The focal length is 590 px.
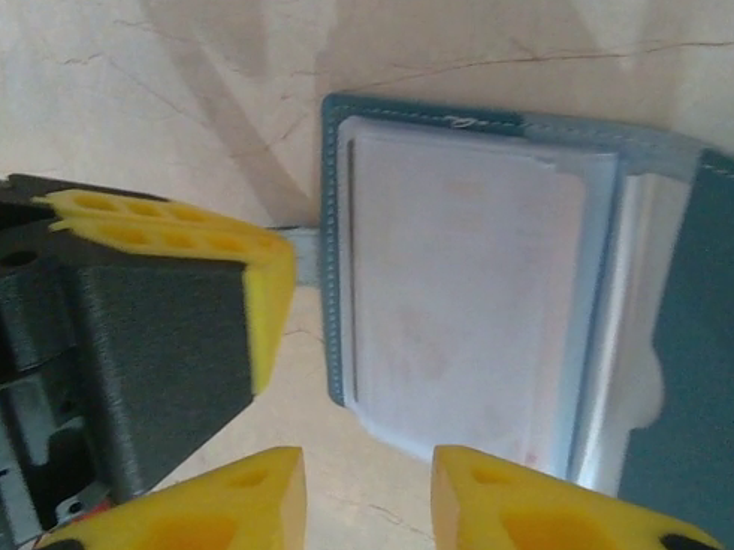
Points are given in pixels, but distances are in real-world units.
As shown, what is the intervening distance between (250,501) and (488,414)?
9.4 centimetres

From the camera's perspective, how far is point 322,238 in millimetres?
179

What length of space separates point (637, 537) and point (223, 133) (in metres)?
0.17

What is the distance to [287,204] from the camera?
0.19m

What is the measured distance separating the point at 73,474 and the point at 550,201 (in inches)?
4.66

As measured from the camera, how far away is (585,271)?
5.09 inches

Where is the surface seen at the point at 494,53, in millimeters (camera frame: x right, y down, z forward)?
(29, -51, 133)

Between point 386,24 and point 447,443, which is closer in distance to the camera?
point 386,24

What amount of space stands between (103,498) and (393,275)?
8.6 centimetres

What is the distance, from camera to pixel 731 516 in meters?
0.13

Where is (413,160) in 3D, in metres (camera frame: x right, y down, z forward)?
(0.011, -0.028, 0.141)

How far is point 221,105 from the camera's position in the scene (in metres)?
0.19

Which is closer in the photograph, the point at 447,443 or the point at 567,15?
the point at 567,15

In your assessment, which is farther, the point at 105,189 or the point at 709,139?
the point at 105,189

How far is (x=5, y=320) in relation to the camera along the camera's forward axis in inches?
3.99

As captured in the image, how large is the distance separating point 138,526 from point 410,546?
169 millimetres

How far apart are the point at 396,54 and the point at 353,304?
71mm

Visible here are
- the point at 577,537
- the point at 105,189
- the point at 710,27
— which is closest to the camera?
the point at 577,537

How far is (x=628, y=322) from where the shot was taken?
0.13 meters

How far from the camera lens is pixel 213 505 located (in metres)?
0.07

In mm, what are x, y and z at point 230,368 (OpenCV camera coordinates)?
(-31, 21, 134)

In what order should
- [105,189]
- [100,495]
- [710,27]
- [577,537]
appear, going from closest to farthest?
[577,537], [710,27], [100,495], [105,189]

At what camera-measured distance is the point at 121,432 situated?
0.12 meters
